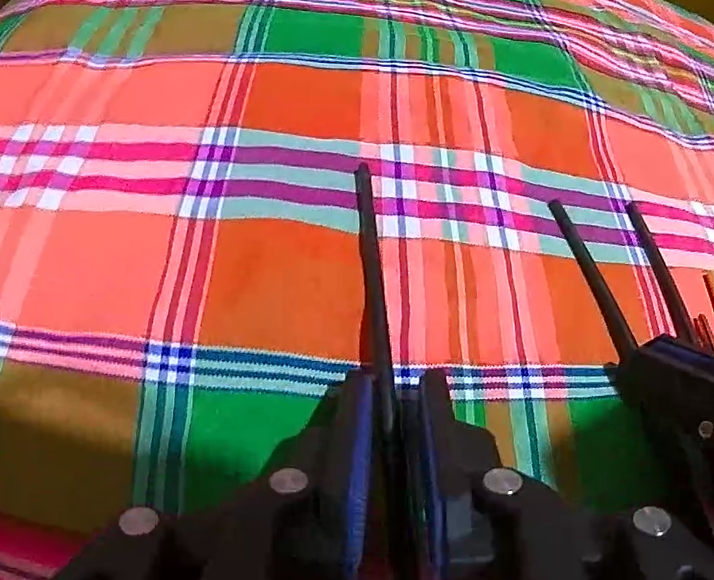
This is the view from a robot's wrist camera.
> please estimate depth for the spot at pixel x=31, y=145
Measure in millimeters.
148 millimeters
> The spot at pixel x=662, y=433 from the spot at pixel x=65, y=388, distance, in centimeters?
17.5 centimeters
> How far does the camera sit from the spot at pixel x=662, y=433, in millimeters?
130 millimeters
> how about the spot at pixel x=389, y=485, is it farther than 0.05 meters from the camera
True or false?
True
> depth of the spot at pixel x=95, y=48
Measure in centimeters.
18.1 centimeters
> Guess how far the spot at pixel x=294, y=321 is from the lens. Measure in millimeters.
131 millimeters
